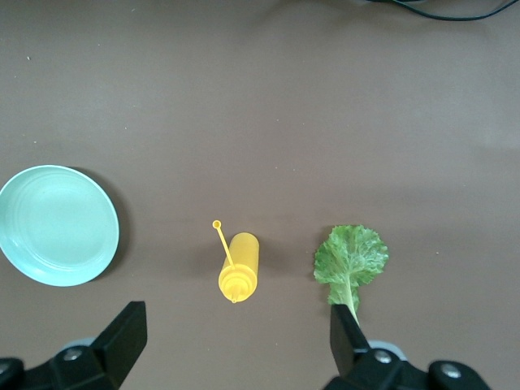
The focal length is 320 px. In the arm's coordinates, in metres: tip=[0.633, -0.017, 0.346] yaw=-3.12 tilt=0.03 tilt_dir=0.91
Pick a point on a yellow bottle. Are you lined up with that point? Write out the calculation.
Yellow bottle: pixel (239, 274)
Where the gripper would land: (257, 203)
Offset right in the picture ~ -0.019 m
Offset up in the picture ~ -0.062 m
Picture right, in the arm's axes = (cos(yaw), sin(yaw)) = (cos(-3.12), sin(-3.12)) = (-1.000, -0.022)
Picture up, in the arm's axes = (-sin(yaw), cos(yaw)) = (0.022, -1.000)
Move = offset right * picture right + offset up * picture up = -0.019 * (-1.000, -0.022) + (-0.062) * (0.022, -1.000) = (0.018, 0.062) m
Goal = tip + move = (0.633, -0.017) + (0.018, 0.062) = (0.651, 0.045) m
Distance to move = sqrt(0.018**2 + 0.062**2) = 0.065 m
Lined up (within 0.02 m)? 0.065 >= 0.02, so no
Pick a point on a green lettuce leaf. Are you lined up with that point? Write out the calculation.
Green lettuce leaf: pixel (353, 256)
Where the gripper would land: (257, 203)
Offset right in the picture ~ 0.151 m
Offset up in the picture ~ -0.085 m
Picture right, in the arm's axes = (cos(yaw), sin(yaw)) = (cos(-3.12), sin(-3.12)) = (-1.000, -0.022)
Picture up, in the arm's axes = (-sin(yaw), cos(yaw)) = (0.022, -1.000)
Move = offset right * picture right + offset up * picture up = 0.151 * (-1.000, -0.022) + (-0.085) * (0.022, -1.000) = (-0.153, 0.082) m
Goal = tip + move = (0.633, -0.017) + (-0.153, 0.082) = (0.480, 0.065) m
Distance to move = sqrt((-0.153)**2 + 0.082**2) = 0.174 m
Lined up (within 0.02 m)? 0.174 >= 0.02, so no
